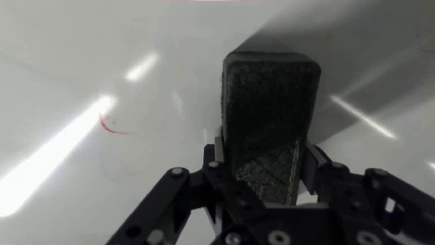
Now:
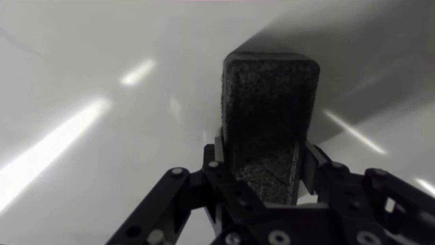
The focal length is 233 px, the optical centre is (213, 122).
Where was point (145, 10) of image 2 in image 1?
[121, 16]
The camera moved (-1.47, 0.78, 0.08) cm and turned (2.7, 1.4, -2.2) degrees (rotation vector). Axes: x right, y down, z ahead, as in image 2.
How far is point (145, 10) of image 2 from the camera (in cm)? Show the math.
Match in image 1: (121, 16)
Lens distortion: small
Corrected for the turn = (121, 16) rotated by (-2.7, -1.4, 2.2) degrees = (120, 25)
Parallax in x = 120 − 145 = -25 px
Pixels from centre = 120 − 213 = -93 px
Depth = (focal length × move right − pixels from centre × move ahead) / parallax = (233 × (-1.47) − (-93) × 0.08) / (-25) = (-342.51 − (-7.44)) / (-25) = -335.07 / (-25) = 13.4 cm
